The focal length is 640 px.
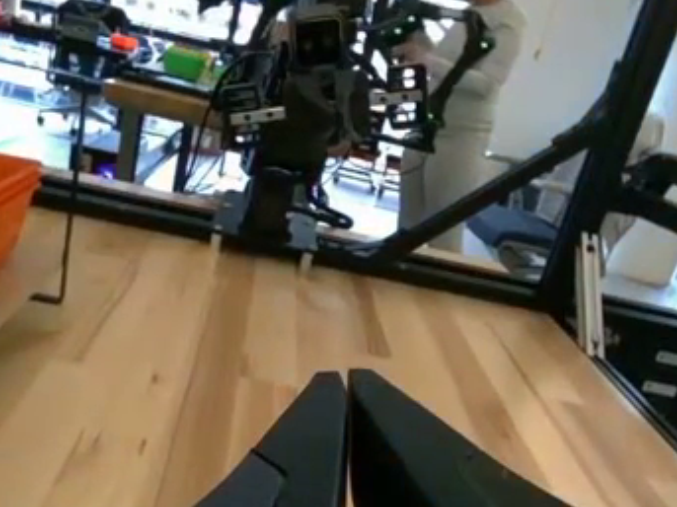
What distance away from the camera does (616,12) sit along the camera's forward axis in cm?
367.4

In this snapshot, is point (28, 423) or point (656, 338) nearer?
point (28, 423)

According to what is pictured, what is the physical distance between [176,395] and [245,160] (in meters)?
0.368

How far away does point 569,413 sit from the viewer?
55.6 cm

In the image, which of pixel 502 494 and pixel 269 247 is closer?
pixel 502 494

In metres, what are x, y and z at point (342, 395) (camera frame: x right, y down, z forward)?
(0.000, 0.021, 0.094)

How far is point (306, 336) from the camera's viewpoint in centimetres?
56.8

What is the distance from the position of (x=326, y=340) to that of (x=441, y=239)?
1.189 ft

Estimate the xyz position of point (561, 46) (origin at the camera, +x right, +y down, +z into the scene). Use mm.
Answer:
(1223, -1143, 3713)

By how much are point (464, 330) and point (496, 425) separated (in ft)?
0.603

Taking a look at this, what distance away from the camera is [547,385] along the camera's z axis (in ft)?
1.968

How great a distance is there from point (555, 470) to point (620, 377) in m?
0.243

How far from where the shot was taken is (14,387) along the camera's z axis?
1.261ft

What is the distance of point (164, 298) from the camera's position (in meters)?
0.566

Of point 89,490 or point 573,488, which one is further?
point 573,488

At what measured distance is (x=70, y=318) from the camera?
48.5 cm

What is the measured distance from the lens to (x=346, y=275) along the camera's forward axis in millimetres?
751
